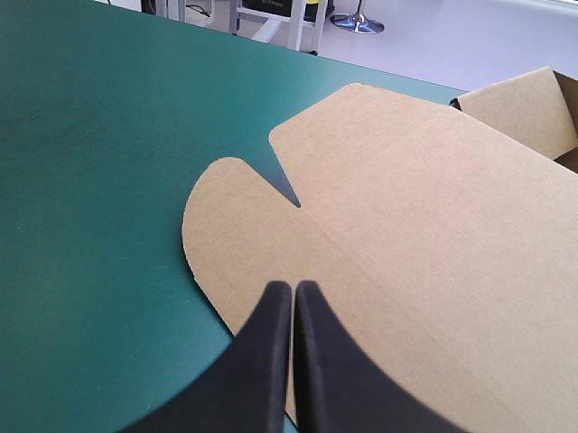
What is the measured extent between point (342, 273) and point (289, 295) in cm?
22.2

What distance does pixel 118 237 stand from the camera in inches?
14.09

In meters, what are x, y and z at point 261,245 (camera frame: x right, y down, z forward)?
(-0.021, 0.040, 0.351)

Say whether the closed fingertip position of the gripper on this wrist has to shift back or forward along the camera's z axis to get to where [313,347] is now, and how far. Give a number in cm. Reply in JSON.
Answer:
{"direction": "back", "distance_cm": 3.7}

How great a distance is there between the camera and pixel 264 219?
368mm

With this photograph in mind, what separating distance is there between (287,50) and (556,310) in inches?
22.56

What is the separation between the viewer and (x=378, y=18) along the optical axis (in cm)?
248.2

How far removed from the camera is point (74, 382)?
0.264 m

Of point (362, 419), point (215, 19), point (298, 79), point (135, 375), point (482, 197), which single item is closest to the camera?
point (362, 419)

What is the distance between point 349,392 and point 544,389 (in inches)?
9.65

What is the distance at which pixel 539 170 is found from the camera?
14.14 inches

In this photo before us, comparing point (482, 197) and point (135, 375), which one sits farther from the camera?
point (482, 197)

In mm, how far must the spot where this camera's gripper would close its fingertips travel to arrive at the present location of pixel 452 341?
199

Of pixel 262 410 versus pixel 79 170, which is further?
pixel 79 170

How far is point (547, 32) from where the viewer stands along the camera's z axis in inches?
104.08

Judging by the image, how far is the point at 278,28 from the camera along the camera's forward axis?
1.869 metres

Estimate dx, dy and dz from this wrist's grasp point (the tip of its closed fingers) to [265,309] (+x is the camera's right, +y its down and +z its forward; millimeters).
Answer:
(-6, -7, -22)

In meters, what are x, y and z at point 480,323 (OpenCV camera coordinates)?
(0.123, 0.082, 0.287)

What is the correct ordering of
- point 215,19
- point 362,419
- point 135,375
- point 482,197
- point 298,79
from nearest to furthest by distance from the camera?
point 362,419 → point 135,375 → point 482,197 → point 298,79 → point 215,19

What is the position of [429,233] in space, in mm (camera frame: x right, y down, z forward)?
(106, 28, 335)

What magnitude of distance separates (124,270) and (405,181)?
0.232 metres

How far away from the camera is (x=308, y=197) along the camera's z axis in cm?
37.6

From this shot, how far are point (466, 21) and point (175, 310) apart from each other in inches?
110.09

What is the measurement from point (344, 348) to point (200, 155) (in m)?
0.400

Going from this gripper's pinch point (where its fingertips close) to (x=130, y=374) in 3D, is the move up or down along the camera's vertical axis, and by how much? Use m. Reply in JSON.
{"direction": "down", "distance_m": 0.077}

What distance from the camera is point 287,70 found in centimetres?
66.8

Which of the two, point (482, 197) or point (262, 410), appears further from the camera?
point (482, 197)
